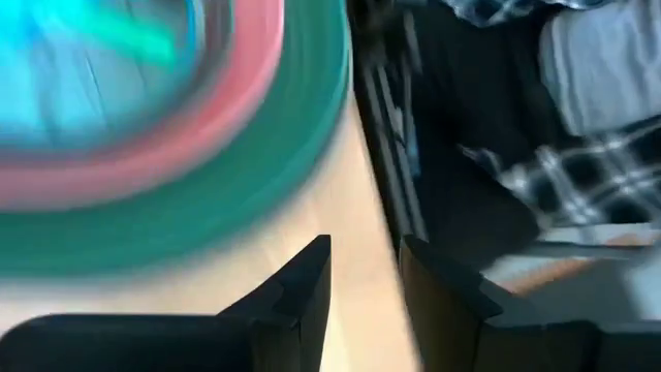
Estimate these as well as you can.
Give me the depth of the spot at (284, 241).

roughly 19.9 cm

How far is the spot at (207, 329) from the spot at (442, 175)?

roughly 23.9 cm

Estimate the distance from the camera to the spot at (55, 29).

roughly 16.5 cm

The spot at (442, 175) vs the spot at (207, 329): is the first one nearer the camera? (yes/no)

no

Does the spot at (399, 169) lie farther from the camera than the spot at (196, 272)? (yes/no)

yes

